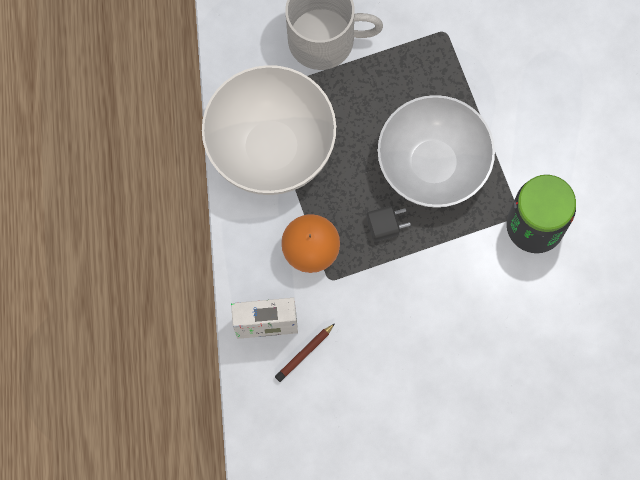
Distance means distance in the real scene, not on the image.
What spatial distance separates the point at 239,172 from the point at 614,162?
1.565 ft

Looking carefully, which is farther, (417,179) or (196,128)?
(196,128)

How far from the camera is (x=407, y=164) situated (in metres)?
1.859

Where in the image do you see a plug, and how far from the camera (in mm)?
(384, 223), 1821 mm

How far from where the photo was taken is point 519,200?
5.686ft

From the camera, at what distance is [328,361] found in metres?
1.803

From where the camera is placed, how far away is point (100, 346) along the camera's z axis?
8.540 feet

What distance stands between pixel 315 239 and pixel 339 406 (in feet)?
0.679

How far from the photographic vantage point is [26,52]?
9.002ft

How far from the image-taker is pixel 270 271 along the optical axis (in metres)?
1.832

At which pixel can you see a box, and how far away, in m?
(264, 318), 1.733 m

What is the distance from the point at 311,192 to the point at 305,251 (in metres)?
0.112

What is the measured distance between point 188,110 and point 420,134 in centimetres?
92.8

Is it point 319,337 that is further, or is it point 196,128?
point 196,128

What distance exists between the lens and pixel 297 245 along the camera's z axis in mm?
1774

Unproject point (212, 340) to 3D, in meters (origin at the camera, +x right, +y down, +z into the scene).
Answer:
(-0.191, 0.179, 2.603)

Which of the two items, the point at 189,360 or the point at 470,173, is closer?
the point at 470,173

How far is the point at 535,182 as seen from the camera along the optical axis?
1737 mm

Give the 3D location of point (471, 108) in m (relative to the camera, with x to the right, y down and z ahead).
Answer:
(0.190, -0.165, 1.829)
